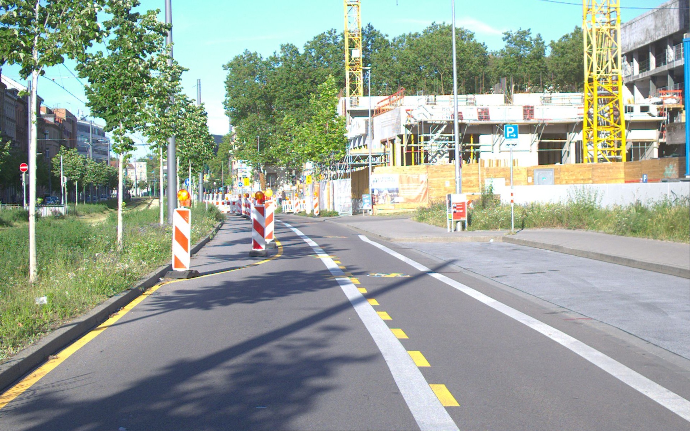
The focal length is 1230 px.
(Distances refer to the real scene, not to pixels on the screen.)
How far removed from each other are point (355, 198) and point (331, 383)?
219ft

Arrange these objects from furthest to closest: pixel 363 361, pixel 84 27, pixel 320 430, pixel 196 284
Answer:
pixel 196 284, pixel 84 27, pixel 363 361, pixel 320 430

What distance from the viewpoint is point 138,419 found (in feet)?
26.8

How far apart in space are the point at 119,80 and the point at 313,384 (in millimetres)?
18789

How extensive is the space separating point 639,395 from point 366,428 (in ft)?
8.44

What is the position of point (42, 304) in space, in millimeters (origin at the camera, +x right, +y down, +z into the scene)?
(-3499, 1081, 14363)

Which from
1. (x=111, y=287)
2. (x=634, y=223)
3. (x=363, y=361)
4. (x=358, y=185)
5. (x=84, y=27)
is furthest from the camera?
(x=358, y=185)

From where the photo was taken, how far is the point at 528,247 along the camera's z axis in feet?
104

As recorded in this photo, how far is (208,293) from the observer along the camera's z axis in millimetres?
18230

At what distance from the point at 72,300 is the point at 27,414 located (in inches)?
262

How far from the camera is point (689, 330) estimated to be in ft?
44.0

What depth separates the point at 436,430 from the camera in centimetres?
800

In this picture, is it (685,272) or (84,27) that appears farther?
(685,272)

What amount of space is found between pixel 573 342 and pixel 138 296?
6.73m

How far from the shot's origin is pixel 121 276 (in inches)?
662

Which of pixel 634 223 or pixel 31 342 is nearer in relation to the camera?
pixel 31 342

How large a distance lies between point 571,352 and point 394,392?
114 inches

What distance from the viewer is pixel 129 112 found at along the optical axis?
2754cm

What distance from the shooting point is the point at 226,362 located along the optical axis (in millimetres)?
10826

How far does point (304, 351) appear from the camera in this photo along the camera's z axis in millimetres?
11824

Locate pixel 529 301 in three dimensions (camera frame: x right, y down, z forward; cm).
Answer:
(265, 127, 1749)

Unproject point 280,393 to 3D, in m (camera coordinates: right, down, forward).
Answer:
(-0.47, 1.37, 9.30)

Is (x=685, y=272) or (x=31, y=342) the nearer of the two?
(x=31, y=342)
